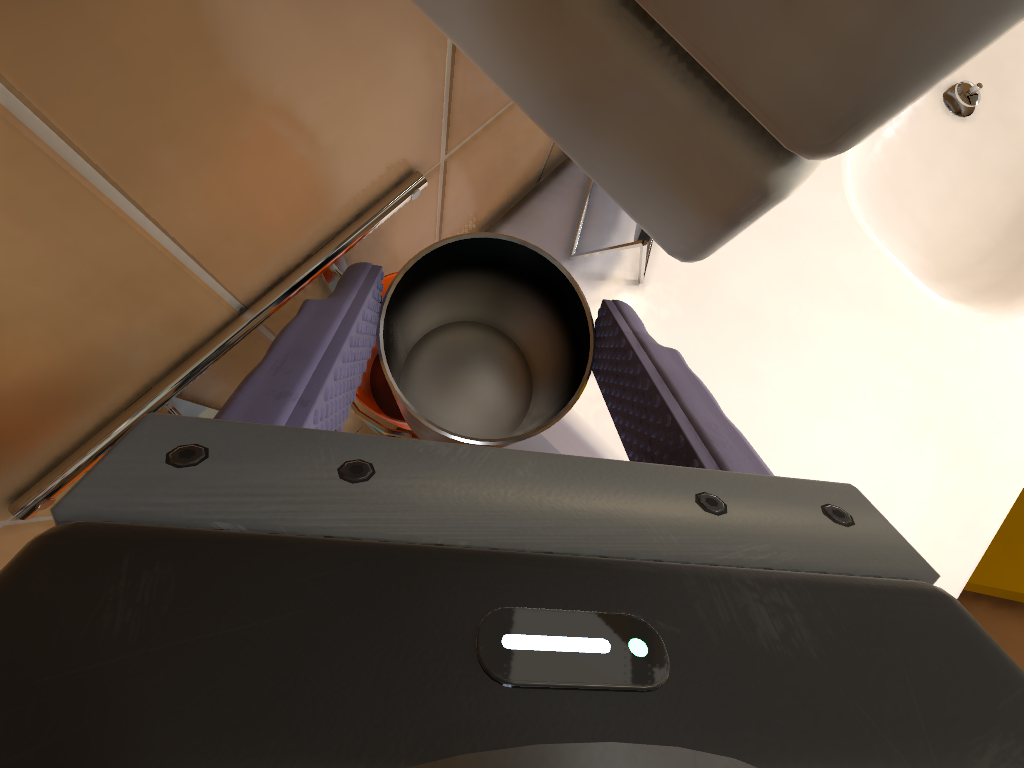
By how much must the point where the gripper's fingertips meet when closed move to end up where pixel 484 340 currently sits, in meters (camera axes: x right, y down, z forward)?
(-0.007, 0.002, 0.093)

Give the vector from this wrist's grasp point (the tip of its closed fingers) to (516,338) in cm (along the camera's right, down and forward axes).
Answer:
(1.0, 0.1, 8.9)

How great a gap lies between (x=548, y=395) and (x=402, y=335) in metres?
0.071

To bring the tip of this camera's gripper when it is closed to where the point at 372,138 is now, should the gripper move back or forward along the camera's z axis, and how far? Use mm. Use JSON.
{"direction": "forward", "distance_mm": 59}

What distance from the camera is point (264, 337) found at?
1.036 feet

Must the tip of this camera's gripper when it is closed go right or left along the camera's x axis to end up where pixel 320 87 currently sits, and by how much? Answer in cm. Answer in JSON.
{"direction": "left", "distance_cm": 6.3}

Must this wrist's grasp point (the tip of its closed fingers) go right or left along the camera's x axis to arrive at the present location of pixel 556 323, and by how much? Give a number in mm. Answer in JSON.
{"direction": "right", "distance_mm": 26}

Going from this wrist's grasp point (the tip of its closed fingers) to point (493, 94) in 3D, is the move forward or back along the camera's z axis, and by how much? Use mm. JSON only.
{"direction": "forward", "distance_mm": 122}

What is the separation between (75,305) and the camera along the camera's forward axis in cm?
17.9

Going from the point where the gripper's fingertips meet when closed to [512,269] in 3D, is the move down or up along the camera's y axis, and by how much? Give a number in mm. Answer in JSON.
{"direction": "up", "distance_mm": 21}

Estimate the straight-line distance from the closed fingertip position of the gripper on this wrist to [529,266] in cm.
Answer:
2.9

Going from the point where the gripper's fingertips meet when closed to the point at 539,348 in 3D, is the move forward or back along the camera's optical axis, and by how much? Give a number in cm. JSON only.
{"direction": "forward", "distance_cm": 6.7}

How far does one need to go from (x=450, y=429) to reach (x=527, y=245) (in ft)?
0.375

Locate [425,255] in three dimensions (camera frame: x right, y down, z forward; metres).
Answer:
(-0.030, -0.045, 0.180)

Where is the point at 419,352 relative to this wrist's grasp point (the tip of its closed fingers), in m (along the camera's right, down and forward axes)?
(-0.041, 0.008, 0.086)

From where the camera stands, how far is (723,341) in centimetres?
52.5

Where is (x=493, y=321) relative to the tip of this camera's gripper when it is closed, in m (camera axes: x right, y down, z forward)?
(-0.002, -0.008, 0.087)

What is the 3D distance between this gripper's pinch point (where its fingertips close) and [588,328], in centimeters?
3.5

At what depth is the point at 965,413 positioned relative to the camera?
561 mm

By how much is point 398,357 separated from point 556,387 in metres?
0.076
